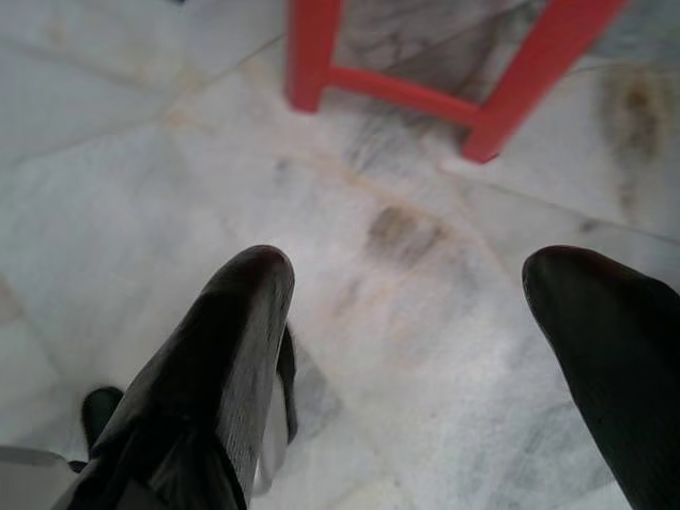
- the pale marble floor at [126, 212] ↔ the point at [417, 434] distance (inches): 21.3
- depth at the pale marble floor at [126, 212] (inches): 25.1
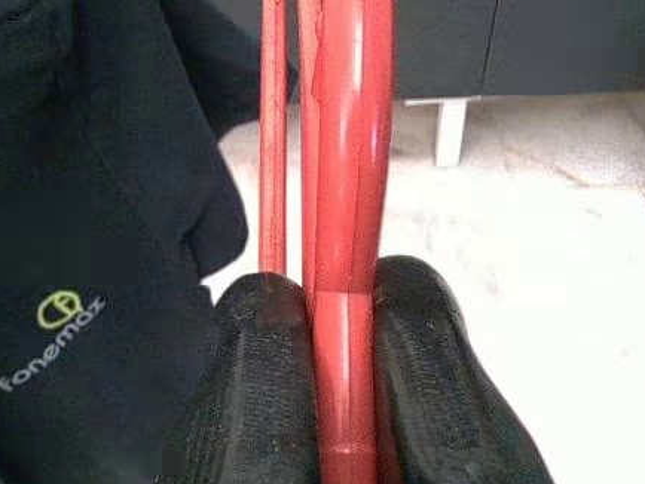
- the point at [584, 180] ↔ the point at [198, 218] distance (inches): 34.7
- depth at the point at [584, 180] (inches): 41.9
